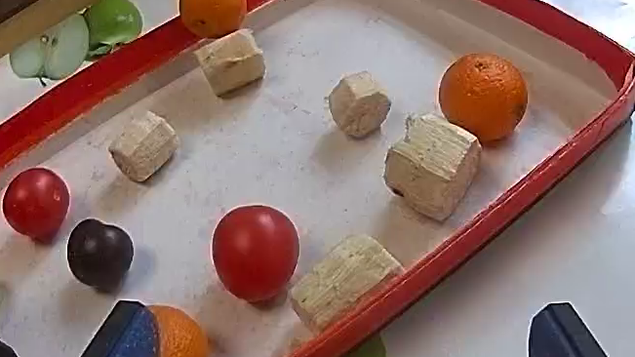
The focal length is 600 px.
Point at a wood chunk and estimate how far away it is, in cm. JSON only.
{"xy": [430, 168], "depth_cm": 20.6}
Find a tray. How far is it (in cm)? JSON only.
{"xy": [360, 0], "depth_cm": 34.7}
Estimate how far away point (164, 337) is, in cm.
17.9
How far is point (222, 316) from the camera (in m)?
0.213
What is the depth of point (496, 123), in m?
0.232
